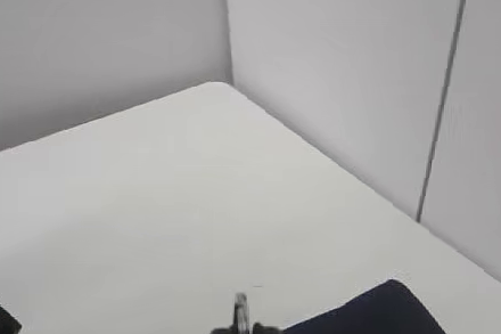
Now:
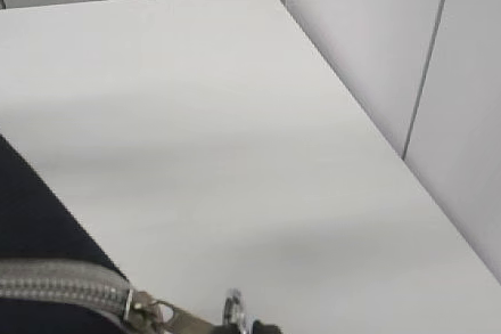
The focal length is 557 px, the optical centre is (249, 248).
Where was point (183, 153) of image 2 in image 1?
[253, 263]
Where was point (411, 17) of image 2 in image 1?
[406, 118]
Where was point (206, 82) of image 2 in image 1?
[230, 191]
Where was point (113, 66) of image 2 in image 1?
[142, 196]
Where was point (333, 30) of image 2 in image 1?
[313, 120]
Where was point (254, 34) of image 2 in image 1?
[241, 134]
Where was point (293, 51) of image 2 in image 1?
[282, 143]
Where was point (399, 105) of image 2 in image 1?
[405, 181]
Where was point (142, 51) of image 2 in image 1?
[158, 174]
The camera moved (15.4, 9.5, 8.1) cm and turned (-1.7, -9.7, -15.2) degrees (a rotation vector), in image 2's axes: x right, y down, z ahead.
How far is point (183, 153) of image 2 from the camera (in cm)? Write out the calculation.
Match in image 1: (253, 263)
Lens distortion: small
With the camera's turn undone = (253, 263) rotated by (1.7, 9.7, 15.2) degrees = (345, 260)
Parallax in x = 345 - 183 = 162 px
Pixels from centre = 345 - 249 = 96 px
Depth = (focal length * move right - pixels from centre * move ahead) / parallax = (557 * 15.4 - 96 * 8.1) / 162 = (8577.8 - 777.6) / 162 = 7800.2 / 162 = 48.1 cm
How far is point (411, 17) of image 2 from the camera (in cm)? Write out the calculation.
Match in image 1: (406, 118)
Lens distortion: small
With the camera's turn undone = (406, 118) rotated by (1.7, 9.7, 15.2) degrees = (549, 153)
Parallax in x = 549 - 411 = 138 px
Pixels from centre = 549 - 249 = 300 px
Depth = (focal length * move right - pixels from centre * move ahead) / parallax = (557 * 15.4 - 300 * 8.1) / 138 = (8577.8 - 2430) / 138 = 6147.8 / 138 = 44.5 cm
